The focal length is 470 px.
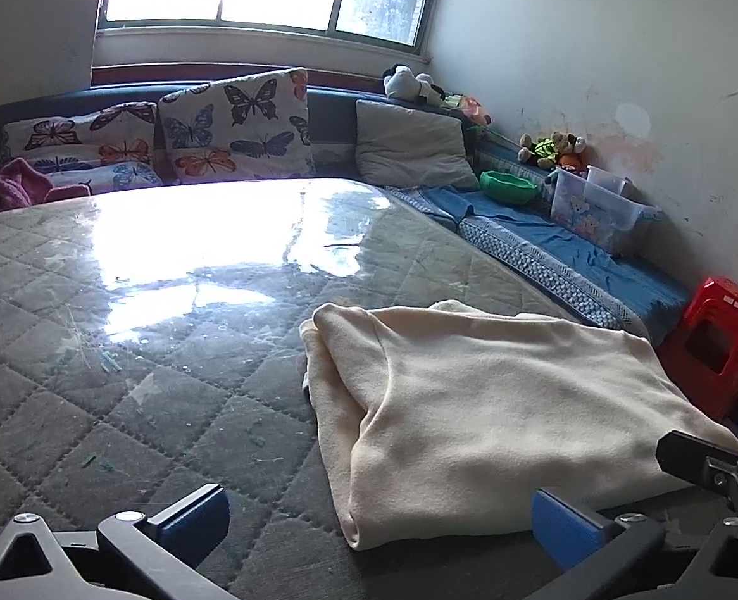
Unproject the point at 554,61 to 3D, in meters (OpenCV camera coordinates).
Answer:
(0.923, -1.268, 2.067)

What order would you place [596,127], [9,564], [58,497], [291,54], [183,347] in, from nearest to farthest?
[9,564] < [58,497] < [183,347] < [596,127] < [291,54]

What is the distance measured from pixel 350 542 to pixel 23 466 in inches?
6.23

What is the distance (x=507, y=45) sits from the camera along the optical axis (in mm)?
2309

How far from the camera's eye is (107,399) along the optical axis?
0.729ft

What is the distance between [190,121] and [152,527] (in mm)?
1814

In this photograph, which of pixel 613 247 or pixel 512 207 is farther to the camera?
pixel 512 207

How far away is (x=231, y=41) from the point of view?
221.9 centimetres

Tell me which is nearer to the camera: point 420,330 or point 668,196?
point 420,330

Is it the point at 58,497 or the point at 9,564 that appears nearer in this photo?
the point at 9,564

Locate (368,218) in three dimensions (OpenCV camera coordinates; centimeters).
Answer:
(-0.1, -9.4, 53.5)

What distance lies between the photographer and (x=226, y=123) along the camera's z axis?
1.69 metres

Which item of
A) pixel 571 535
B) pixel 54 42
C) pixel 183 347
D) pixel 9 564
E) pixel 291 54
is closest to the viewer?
pixel 9 564

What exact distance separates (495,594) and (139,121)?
71.79 inches

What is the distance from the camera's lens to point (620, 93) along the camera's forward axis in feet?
5.88

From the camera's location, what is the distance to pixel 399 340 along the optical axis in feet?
0.87

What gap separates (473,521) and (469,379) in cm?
9.1

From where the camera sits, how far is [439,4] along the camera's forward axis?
2.68 metres

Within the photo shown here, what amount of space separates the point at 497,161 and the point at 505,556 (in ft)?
7.67

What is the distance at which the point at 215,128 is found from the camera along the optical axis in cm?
167.0

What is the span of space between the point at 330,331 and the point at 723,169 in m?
1.94

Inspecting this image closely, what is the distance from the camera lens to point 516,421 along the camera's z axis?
0.727ft

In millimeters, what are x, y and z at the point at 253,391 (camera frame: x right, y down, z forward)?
(-64, 49, 249)
